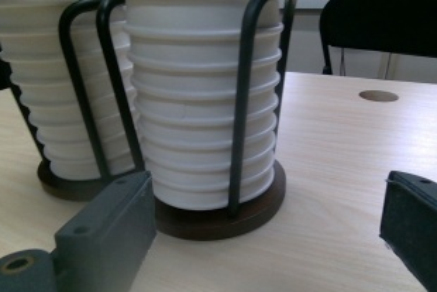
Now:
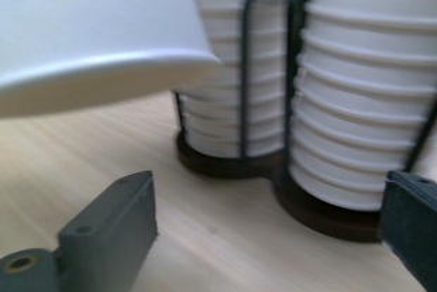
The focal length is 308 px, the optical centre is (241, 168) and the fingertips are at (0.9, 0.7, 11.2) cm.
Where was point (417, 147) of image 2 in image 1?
[239, 143]
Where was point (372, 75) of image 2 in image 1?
[183, 84]
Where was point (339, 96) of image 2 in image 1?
[160, 107]
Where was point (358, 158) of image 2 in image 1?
[196, 162]
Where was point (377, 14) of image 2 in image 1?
[173, 30]
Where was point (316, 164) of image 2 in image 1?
[163, 173]
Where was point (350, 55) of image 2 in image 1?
[158, 69]
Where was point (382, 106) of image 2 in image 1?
[200, 111]
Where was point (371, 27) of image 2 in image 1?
[171, 42]
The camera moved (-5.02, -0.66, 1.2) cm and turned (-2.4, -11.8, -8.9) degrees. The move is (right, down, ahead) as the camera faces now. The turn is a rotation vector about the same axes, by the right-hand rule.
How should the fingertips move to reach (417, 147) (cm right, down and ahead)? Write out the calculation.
Same point in image 1: (239, 143)
Lens distortion: small
Without the rotation = (239, 143) rotated by (2.4, 11.8, 8.9) degrees = (308, 134)
Parallax in x = 308 - 417 = -109 px
Pixels from centre = 308 - 241 = 67 px
Depth = (focal length × move right - pixels from centre × move ahead) / parallax = (308 × (-5.02) - 67 × 1.2) / (-109) = (-1546.16 - 80.4) / (-109) = -1626.56 / (-109) = 14.9 cm
Right of the camera = (x - centre x) × depth / focal length = (417 - 241) × 14.9 / 308 = 8.5 cm
Down from the camera = (y - centre y) × depth / focal length = (147 - 168) × 14.9 / 308 = -1.0 cm
Offset = (right, down, depth) - fingertips = (8.5, -1.0, 14.9) - (0.9, 0.7, 11.2) = (7.6, -1.7, 3.7) cm
Between the fingers? no
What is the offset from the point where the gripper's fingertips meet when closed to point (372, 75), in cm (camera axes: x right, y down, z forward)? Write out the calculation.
Same point in image 1: (183, 84)
Lens distortion: small
Without the rotation = (183, 84) rotated by (2.4, 11.8, 8.9) degrees = (261, 68)
Parallax in x = 261 - 372 = -111 px
Pixels from centre = 261 - 241 = 20 px
Depth = (focal length × move right - pixels from centre × move ahead) / parallax = (308 × (-5.02) - 20 × 1.2) / (-111) = (-1546.16 - 24) / (-111) = -1570.16 / (-111) = 14.1 cm
Right of the camera = (x - centre x) × depth / focal length = (372 - 241) × 14.1 / 308 = 6.0 cm
Down from the camera = (y - centre y) × depth / focal length = (75 - 168) × 14.1 / 308 = -4.3 cm
Offset = (right, down, depth) - fingertips = (6.0, -4.3, 14.1) - (0.9, 0.7, 11.2) = (5.1, -5.0, 2.9) cm
Between the fingers? no
